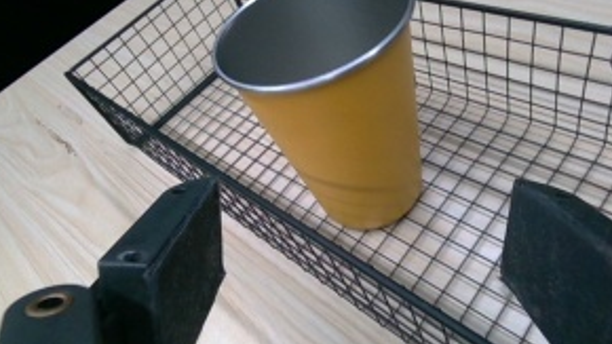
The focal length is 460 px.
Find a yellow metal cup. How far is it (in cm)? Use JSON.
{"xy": [313, 43], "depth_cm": 23.0}
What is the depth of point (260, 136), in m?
0.328
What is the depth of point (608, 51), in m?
0.284
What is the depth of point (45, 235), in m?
0.332
